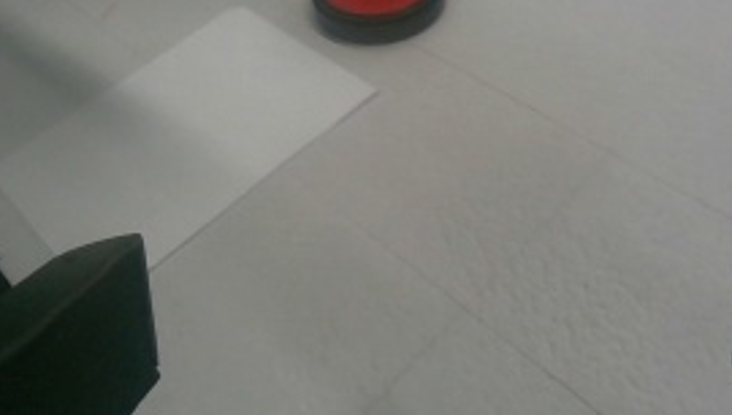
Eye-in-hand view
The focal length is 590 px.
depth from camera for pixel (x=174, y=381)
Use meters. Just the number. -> 0.202
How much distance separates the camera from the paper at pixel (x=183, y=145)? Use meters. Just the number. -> 0.266
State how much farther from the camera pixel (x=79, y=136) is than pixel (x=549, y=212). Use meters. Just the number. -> 0.055
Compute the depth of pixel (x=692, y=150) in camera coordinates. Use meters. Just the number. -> 0.230
